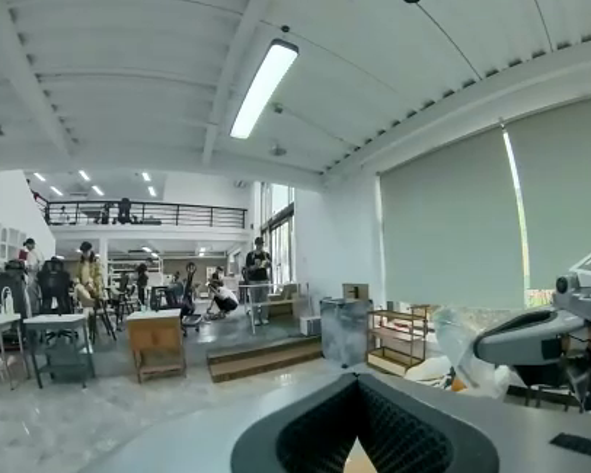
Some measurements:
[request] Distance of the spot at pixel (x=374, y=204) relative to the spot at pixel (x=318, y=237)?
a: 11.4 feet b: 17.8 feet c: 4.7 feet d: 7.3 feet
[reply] c
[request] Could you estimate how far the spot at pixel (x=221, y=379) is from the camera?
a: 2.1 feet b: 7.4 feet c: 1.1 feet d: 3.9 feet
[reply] b
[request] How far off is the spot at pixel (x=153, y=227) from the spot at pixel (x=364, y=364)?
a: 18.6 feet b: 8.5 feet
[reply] a
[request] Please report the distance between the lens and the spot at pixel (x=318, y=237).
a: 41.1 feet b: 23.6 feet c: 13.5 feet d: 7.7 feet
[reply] c
